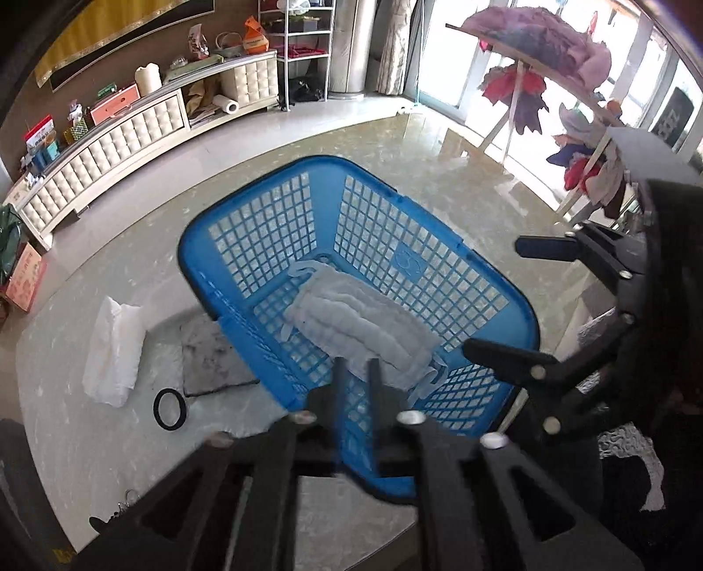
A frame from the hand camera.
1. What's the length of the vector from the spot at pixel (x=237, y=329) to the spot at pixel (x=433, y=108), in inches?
Best guess: 91 in.
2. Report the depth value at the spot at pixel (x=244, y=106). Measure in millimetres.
Somewhere near 1290 mm.
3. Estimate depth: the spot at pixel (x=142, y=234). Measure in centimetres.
About 35 cm.
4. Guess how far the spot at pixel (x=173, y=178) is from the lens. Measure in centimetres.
Around 106 cm.
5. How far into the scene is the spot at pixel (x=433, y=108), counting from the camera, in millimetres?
The camera is 1738 mm from the spot at pixel (x=433, y=108).
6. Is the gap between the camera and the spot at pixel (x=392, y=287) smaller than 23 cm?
No
